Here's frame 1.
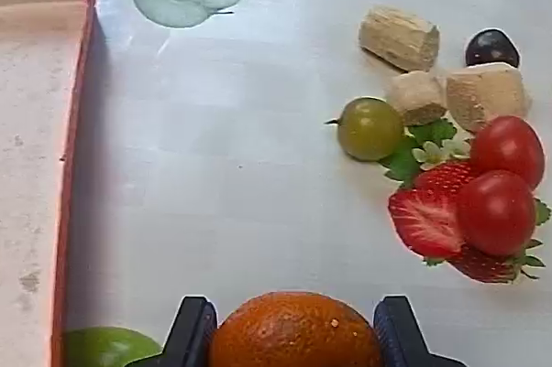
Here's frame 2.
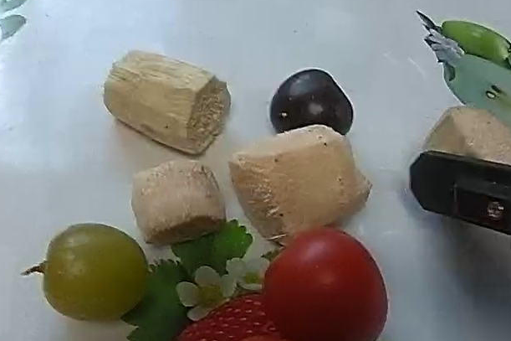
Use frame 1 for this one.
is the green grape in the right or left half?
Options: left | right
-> right
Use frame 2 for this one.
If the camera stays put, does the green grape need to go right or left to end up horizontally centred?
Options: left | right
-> right
